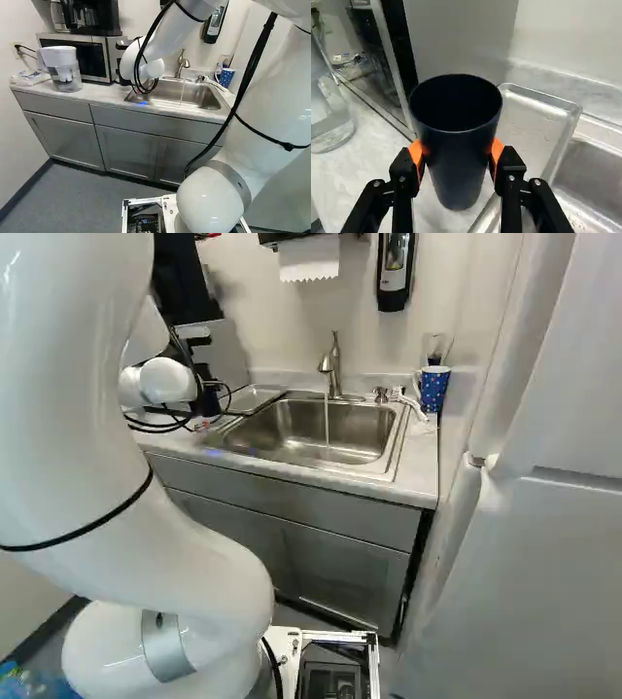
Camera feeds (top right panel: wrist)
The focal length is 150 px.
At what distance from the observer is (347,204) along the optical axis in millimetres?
250

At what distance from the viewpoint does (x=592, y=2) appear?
357mm

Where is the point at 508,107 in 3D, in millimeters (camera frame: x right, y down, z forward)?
(125, -25, 463)

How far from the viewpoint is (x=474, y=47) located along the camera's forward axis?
32.2 cm

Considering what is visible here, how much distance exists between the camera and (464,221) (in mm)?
241

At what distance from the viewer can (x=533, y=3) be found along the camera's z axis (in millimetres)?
424

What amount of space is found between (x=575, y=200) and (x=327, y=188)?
23.46 inches

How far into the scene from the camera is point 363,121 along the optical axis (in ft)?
1.31

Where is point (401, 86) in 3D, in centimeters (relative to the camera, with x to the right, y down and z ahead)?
(-9.8, -4.4, 21.9)

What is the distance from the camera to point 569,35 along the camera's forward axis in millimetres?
416

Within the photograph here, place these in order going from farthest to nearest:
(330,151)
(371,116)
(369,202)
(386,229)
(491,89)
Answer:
(371,116) → (330,151) → (386,229) → (491,89) → (369,202)

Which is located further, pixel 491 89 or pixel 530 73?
pixel 530 73

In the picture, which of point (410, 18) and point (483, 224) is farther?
point (483, 224)

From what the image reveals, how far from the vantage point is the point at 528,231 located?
0.25 metres

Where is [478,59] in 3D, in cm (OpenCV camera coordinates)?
(2.7, -13.4, 35.4)

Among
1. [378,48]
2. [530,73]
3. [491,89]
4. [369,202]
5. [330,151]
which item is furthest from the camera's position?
[530,73]

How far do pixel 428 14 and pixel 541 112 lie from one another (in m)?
0.38

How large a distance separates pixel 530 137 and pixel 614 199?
0.26 m

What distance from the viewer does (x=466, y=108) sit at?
0.17 metres

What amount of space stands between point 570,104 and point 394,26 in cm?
47.0

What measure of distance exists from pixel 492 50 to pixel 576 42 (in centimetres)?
22.6

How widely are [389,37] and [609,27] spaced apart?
1.578ft

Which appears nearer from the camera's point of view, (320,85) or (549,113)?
(320,85)
